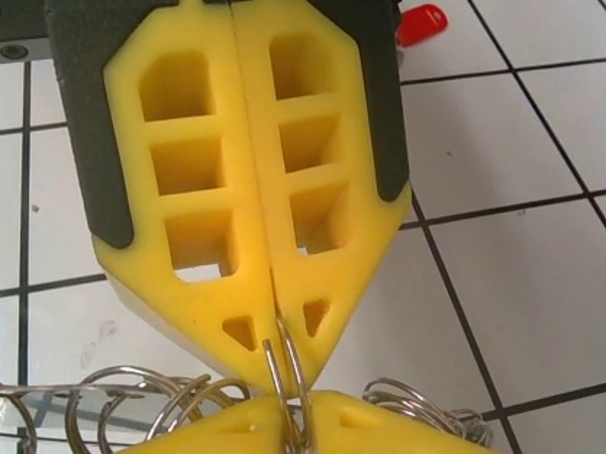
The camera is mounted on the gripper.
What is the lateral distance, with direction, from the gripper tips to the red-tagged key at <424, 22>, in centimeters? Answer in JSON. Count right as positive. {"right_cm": 8.9}
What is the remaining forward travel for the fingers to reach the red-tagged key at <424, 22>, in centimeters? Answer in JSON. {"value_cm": 33.2}
